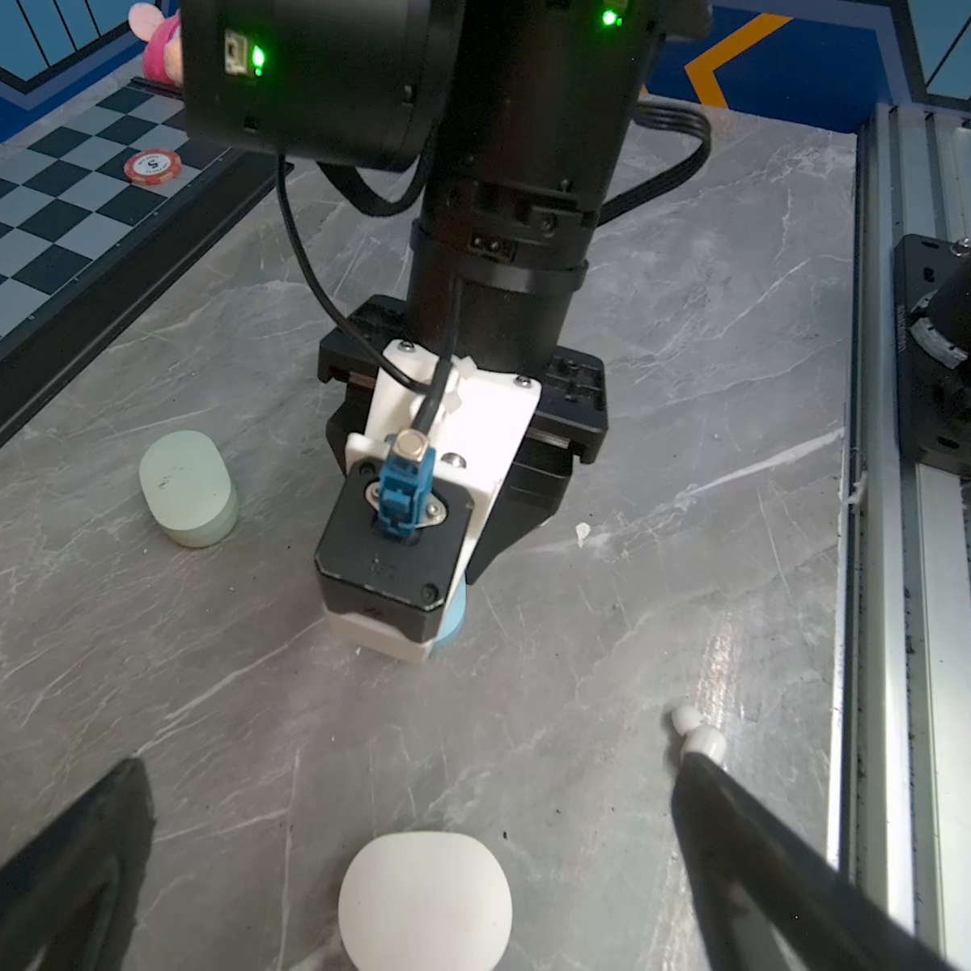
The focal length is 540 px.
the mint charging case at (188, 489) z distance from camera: 10.5in
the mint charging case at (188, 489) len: 2.4in
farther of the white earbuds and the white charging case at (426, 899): the white earbuds
